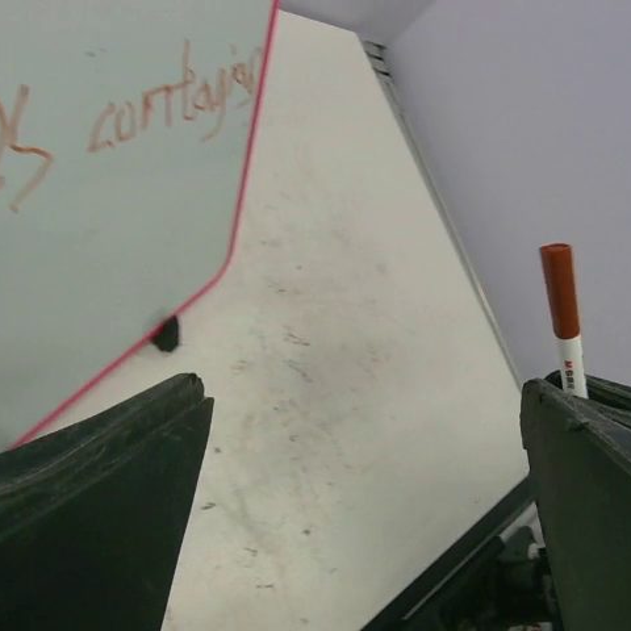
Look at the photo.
Input: What is the current distance between the fingertips and the writing seen at (5, 143)?
Output: about 19 centimetres
Input: I need to know whether the whiteboard seen at (41, 121) is less than 10 centimetres from the hand's fingertips. Reply YES or NO.
Output: NO
Input: How far to go forward till I'm level with the marker seen at (567, 351)?
Output: about 7 centimetres
Input: In image terms, is the marker seen at (567, 351) left of the end effector? Reply YES or NO.
Output: NO
